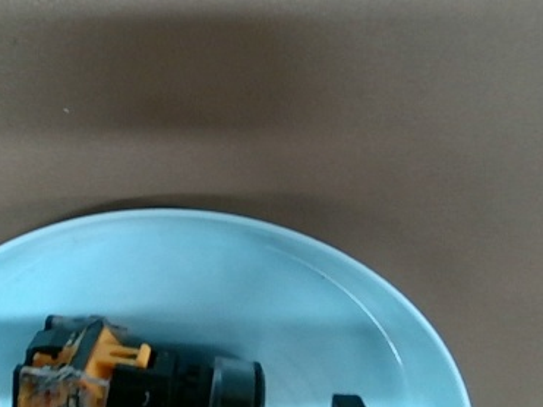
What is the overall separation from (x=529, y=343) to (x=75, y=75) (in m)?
0.16

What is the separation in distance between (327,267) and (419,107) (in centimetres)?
5.0

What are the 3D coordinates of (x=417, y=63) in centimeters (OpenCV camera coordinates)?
(3.8, -3.7, 15.5)

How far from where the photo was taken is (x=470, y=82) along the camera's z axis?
159 millimetres

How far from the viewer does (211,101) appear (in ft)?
0.50

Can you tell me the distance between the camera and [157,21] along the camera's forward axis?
0.14 meters

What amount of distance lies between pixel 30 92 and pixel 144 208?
4.5 cm

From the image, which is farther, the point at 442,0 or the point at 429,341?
the point at 429,341

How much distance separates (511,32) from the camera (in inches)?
6.13

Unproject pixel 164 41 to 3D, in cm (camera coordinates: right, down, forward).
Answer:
(-2.8, -4.2, 14.6)

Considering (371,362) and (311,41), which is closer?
(311,41)

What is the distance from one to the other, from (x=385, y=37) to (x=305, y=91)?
0.081ft

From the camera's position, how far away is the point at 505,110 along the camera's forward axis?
0.534 feet

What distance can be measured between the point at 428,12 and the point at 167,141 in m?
0.08

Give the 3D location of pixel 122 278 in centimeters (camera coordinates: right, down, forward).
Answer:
(-4.4, 2.2, 16.1)

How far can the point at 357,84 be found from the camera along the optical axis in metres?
0.15

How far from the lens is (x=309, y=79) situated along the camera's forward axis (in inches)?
6.04

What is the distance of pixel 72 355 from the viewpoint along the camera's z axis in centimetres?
15.3

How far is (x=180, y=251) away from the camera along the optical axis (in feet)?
0.53

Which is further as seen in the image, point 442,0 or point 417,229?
point 417,229

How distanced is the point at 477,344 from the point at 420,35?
100 millimetres
